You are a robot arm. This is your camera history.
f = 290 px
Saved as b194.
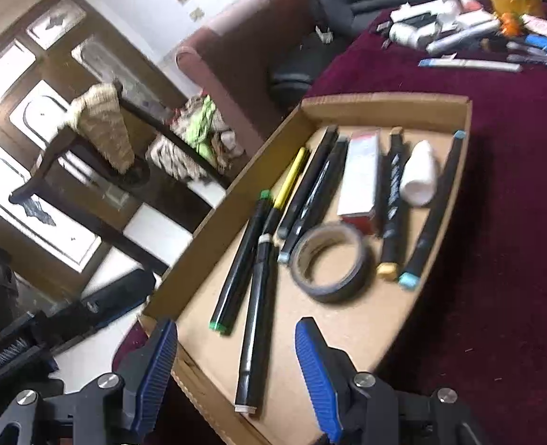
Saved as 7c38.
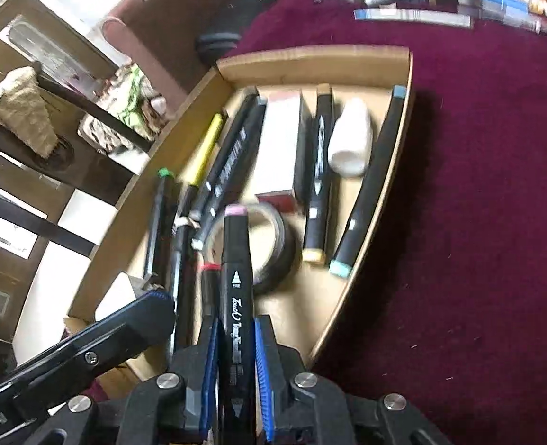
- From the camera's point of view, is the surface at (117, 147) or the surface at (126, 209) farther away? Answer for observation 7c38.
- That would be the surface at (117, 147).
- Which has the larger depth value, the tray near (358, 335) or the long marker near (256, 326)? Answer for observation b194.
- The long marker, I'd say.
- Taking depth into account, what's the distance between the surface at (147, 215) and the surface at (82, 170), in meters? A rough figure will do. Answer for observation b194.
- Around 0.8 m.
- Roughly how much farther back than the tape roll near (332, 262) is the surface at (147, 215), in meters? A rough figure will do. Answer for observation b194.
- The surface at (147, 215) is farther by 2.3 m.
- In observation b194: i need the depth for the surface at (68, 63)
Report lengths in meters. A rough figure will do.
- 2.1 m or so.
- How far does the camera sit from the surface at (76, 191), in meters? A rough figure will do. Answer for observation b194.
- It's roughly 2.4 m from the lens.
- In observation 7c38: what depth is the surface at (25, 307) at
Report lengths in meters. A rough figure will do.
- It's roughly 1.9 m from the lens.
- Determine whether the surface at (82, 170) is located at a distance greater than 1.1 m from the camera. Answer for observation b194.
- yes
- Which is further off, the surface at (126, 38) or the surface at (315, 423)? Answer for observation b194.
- The farther one is the surface at (126, 38).
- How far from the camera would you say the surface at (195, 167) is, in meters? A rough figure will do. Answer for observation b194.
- 2.0 m or so.
